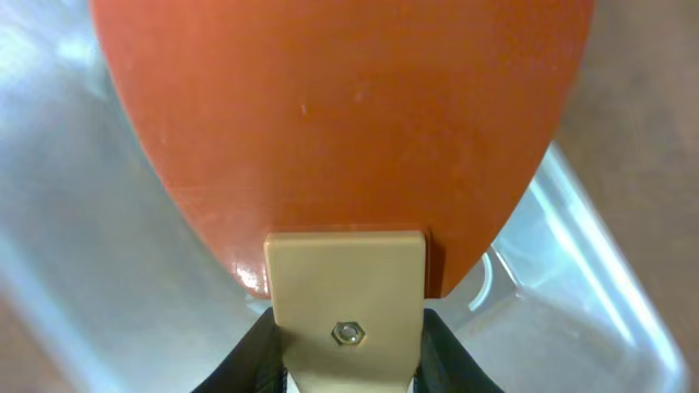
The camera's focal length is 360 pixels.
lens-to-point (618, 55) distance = 21.5 centimetres
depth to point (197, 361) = 23.2 centimetres
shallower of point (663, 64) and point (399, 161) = Point (399, 161)
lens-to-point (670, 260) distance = 22.2 centimetres
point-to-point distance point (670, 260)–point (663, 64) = 12.2 centimetres
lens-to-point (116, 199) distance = 22.7 centimetres
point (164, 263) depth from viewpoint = 22.9 centimetres
